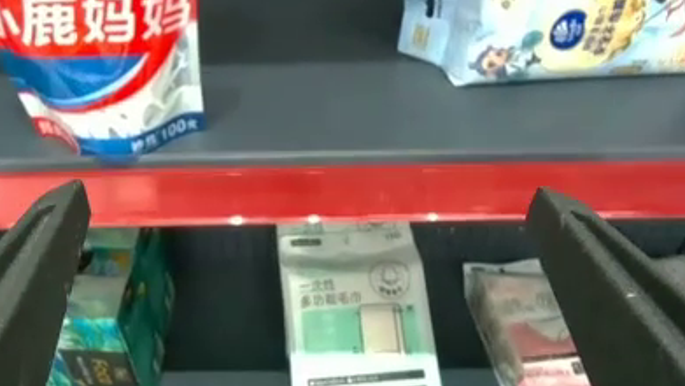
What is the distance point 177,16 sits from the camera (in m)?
0.348

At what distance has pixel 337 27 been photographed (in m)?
0.565

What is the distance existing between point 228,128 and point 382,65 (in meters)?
0.155

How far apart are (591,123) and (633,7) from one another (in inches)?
3.56

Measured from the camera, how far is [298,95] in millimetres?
460

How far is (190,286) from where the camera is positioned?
822 millimetres

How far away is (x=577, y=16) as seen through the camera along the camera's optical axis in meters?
0.445

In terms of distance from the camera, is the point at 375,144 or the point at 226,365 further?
the point at 226,365

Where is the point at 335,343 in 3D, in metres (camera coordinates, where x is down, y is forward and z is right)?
(0.181, 0.691, -0.012)

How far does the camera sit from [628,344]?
0.103 metres

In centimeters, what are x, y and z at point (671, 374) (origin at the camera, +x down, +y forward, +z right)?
(2.7, 9.2, 4.9)

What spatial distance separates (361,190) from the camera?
15.58 inches

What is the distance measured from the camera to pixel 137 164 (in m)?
0.385

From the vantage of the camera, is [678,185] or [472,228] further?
[472,228]

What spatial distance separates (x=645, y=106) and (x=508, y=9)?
12.0cm

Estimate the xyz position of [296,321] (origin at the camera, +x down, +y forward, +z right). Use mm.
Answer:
(158, 697, -59)

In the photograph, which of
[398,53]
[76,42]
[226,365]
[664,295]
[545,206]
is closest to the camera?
[664,295]

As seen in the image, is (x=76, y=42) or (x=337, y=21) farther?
(x=337, y=21)

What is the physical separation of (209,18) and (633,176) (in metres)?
0.398

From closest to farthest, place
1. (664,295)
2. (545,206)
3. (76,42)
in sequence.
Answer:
1. (664,295)
2. (545,206)
3. (76,42)

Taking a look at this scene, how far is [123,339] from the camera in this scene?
578mm

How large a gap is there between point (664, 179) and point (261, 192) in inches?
10.40

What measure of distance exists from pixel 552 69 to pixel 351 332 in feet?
1.240
